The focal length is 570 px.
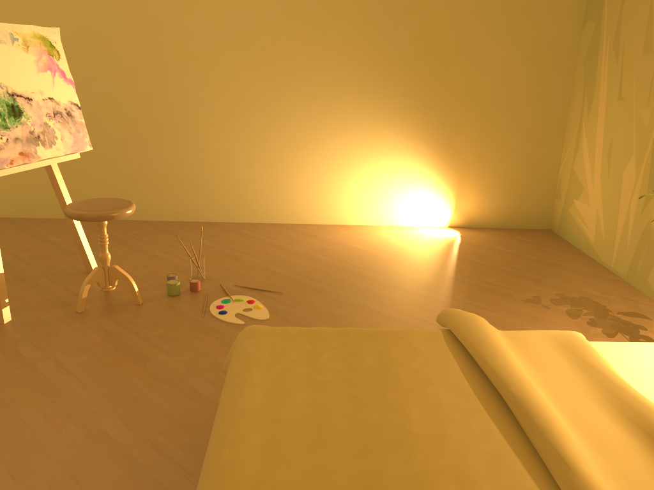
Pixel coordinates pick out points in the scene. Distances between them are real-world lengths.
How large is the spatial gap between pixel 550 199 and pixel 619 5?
155cm

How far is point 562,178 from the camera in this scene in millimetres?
4651

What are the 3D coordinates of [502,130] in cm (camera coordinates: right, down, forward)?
(142, -93, 459)

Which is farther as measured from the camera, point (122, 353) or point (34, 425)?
point (122, 353)

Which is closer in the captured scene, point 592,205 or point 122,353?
point 122,353

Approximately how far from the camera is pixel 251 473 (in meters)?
1.25

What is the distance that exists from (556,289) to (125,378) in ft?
8.42

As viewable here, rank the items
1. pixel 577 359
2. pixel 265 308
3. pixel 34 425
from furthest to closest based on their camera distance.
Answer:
1. pixel 265 308
2. pixel 34 425
3. pixel 577 359

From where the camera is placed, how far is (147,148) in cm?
452

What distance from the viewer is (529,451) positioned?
1364mm

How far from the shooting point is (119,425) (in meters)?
2.08

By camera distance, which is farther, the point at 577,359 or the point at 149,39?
the point at 149,39

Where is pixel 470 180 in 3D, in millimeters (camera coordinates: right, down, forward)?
(1190, -533, 4702)

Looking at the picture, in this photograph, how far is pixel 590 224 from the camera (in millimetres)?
4184

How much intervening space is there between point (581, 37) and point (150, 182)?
3.58 meters

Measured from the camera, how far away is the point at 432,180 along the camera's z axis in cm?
469

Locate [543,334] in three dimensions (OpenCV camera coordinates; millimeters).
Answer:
(750, 309, 1964)

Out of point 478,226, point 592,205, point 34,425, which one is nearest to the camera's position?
point 34,425

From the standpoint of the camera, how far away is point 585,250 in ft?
13.9

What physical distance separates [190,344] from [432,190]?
2.69 meters

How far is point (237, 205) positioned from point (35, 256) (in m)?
1.57

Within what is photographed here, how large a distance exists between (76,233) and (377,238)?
7.06 ft

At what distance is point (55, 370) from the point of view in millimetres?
2432
